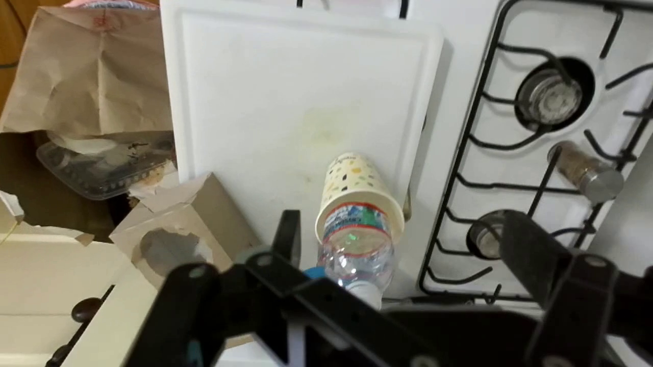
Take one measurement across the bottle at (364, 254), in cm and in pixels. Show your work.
Real size ≈ 6.2 cm
Edge pixels: (322, 246), (394, 261)
Size in the image = √((394 − 322)² + (261 − 246)²) = 74 px
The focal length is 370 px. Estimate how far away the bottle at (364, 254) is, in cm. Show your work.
Depth = focal length × real size ÷ size in the image = 370 × 6.2 ÷ 74 = 31.0 cm
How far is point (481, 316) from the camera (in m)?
0.093
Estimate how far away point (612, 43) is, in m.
0.441
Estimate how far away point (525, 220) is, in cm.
14.3
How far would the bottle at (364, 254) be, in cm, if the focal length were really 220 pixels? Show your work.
Depth = focal length × real size ÷ size in the image = 220 × 6.2 ÷ 74 = 18.4 cm
